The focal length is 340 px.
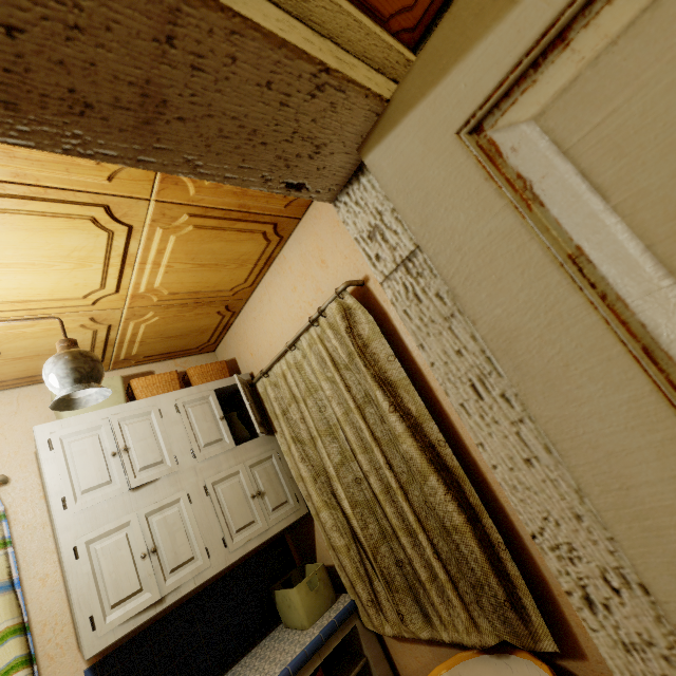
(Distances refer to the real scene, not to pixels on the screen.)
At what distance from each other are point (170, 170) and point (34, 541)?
2459 millimetres

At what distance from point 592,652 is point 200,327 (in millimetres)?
2754

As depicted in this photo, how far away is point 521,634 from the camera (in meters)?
1.36

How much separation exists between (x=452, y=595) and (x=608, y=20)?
6.36 ft

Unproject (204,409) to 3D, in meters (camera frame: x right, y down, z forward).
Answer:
(-0.92, 0.49, 2.33)

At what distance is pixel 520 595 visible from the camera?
133 centimetres

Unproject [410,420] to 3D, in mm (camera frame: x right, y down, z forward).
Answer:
(328, 376, 1533)

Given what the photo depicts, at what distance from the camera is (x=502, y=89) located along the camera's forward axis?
1.51ft

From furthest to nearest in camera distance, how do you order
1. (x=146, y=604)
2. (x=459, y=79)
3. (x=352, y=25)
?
(x=146, y=604) → (x=352, y=25) → (x=459, y=79)

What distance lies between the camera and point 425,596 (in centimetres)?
167

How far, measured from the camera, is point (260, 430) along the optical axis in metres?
2.29

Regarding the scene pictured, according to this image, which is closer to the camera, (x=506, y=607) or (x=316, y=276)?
(x=506, y=607)

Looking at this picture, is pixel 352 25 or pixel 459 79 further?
pixel 352 25

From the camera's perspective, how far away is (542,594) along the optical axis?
1.37 metres

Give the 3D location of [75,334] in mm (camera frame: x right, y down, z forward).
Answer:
(-1559, -22, 2008)

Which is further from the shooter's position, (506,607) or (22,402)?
(22,402)

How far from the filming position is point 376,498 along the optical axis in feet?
5.90

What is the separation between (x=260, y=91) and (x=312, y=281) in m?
1.60

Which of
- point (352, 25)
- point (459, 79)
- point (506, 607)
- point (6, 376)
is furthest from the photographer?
point (6, 376)

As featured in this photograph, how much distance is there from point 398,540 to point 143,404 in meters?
1.71

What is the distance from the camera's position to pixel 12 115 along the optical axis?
1.19 feet

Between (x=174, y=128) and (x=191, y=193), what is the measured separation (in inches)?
48.0

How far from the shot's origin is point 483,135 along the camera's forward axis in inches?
19.7
